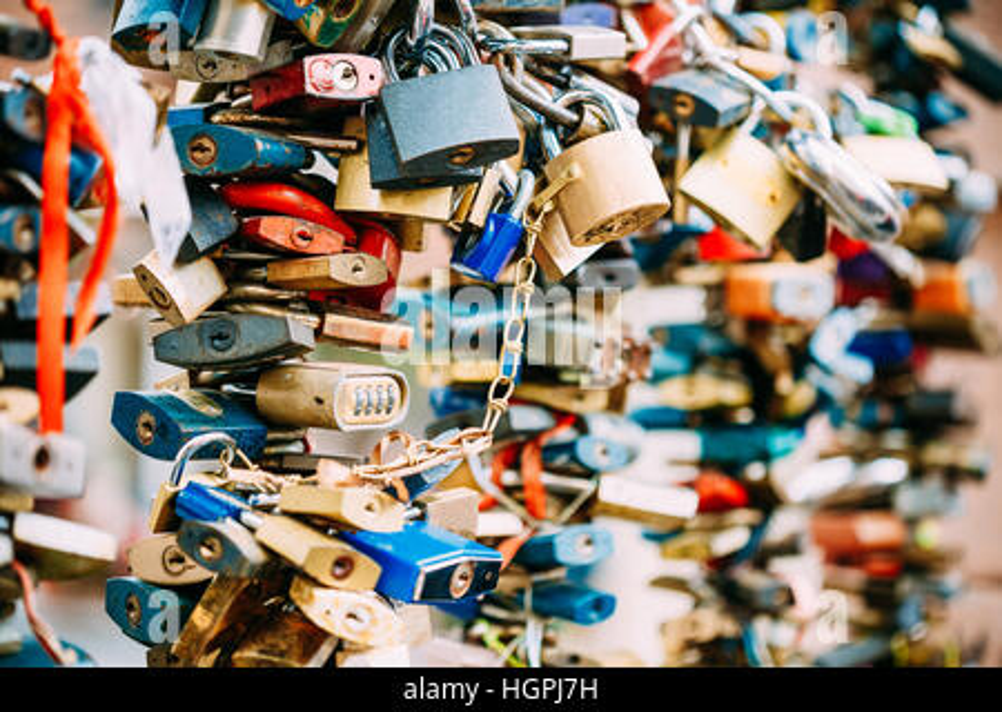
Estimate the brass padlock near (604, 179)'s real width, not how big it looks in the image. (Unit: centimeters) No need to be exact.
3cm
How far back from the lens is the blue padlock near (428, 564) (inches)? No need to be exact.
19in
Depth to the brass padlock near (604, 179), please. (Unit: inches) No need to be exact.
21in
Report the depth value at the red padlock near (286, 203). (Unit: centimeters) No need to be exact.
51cm
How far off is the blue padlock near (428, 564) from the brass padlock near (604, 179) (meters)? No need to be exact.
0.14m
